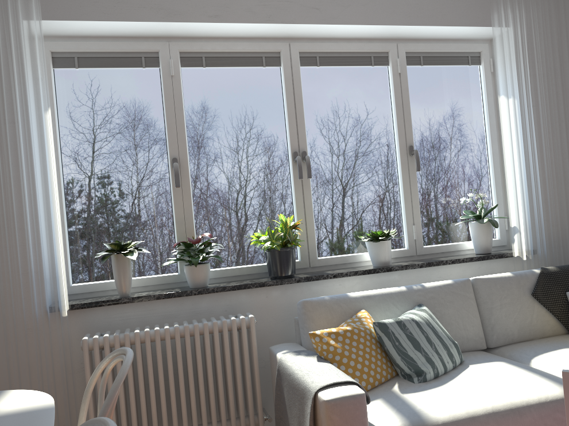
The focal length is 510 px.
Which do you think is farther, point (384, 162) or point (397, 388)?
point (384, 162)

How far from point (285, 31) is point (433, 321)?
6.35ft

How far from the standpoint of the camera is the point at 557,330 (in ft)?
9.64

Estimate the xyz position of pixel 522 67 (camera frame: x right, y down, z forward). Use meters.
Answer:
(1.56, -0.96, 3.36)

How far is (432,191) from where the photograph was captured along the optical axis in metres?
3.54

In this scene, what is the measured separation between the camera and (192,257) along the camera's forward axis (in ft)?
9.44

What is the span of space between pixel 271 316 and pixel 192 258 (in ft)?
1.89

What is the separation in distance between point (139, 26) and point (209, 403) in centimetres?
213

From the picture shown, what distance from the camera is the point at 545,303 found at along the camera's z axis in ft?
9.60

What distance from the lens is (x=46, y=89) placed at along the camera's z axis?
104 inches

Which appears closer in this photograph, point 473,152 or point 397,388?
point 397,388

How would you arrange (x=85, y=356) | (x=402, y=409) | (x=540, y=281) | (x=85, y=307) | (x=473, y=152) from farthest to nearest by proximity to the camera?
(x=473, y=152), (x=540, y=281), (x=85, y=307), (x=85, y=356), (x=402, y=409)

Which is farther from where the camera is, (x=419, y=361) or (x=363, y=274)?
(x=363, y=274)

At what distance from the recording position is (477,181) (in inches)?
143

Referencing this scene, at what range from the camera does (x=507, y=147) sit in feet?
11.0

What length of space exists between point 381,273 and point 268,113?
1235 mm

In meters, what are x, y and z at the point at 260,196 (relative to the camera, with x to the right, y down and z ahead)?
(-0.15, -0.10, 3.23)

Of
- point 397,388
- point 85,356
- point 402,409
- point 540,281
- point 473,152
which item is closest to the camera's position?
point 402,409

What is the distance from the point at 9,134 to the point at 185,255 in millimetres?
1071

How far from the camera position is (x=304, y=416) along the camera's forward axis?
2.03 metres

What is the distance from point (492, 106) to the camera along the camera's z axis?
12.0 feet

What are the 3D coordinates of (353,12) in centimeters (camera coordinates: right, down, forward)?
(43, -124, 318)

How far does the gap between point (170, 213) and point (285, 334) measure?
3.28 ft
